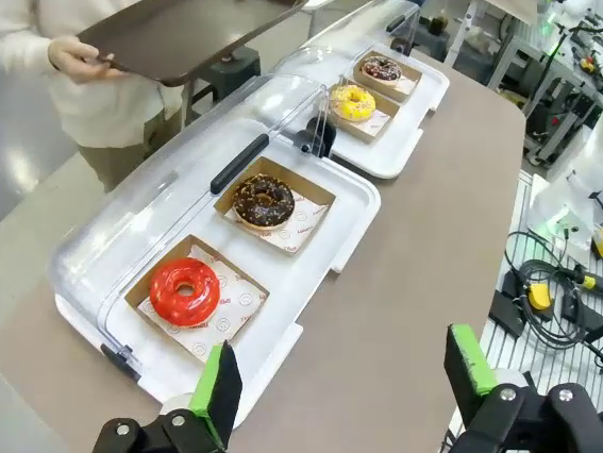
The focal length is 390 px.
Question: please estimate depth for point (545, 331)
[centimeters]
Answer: about 68.2 cm

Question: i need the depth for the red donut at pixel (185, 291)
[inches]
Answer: about 19.1 in

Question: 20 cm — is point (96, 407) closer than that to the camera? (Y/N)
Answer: N

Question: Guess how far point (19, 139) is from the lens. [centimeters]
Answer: about 172.3 cm

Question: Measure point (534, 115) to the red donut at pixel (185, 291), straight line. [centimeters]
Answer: about 270.1 cm

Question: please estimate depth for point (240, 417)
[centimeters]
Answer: about 40.8 cm

